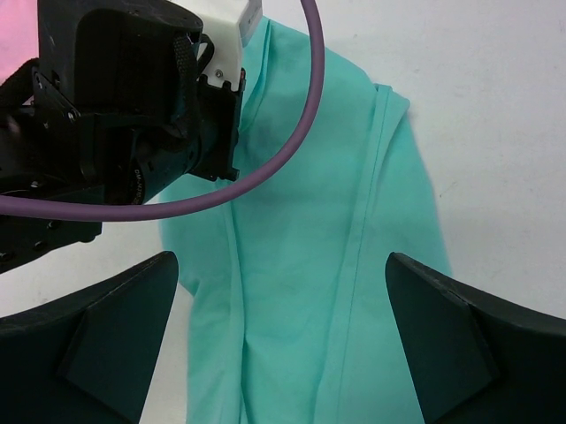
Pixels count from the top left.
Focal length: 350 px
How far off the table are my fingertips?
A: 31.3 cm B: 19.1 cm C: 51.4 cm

B

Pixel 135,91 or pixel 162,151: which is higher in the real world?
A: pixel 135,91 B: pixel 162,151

A

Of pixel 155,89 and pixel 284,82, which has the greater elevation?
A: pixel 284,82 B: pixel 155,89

B

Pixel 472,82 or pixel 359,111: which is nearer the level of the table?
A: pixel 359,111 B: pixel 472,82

B

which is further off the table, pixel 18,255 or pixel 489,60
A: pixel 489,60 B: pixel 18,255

B

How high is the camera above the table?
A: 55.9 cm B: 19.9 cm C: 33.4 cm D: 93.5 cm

C

